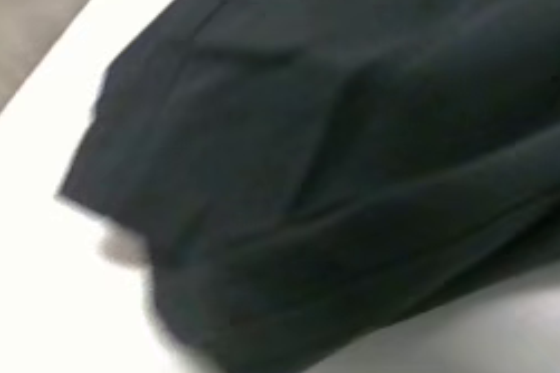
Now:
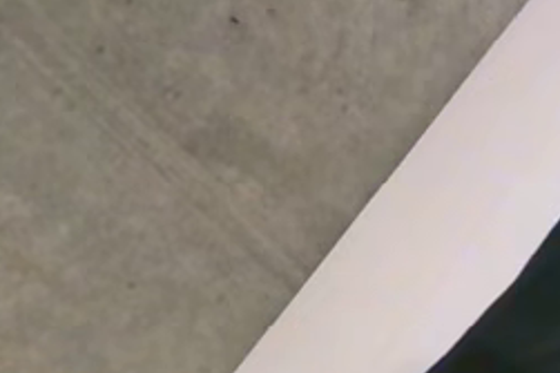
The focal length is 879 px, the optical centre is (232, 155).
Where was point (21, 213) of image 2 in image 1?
out of view
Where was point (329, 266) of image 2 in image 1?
[46, 67]
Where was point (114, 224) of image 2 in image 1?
out of view
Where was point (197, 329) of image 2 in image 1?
out of view
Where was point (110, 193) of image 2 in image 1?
out of view
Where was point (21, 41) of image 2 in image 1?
out of view
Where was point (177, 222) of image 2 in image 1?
out of view
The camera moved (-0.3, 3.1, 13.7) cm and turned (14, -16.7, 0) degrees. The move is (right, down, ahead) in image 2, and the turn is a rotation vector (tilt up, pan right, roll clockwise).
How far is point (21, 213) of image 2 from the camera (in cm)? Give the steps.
In image 1: out of view, so can't triangulate
Depth by eye ~ 53.9 cm
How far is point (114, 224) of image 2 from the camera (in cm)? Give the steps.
In image 1: out of view, so can't triangulate
Depth by eye ~ 55.5 cm
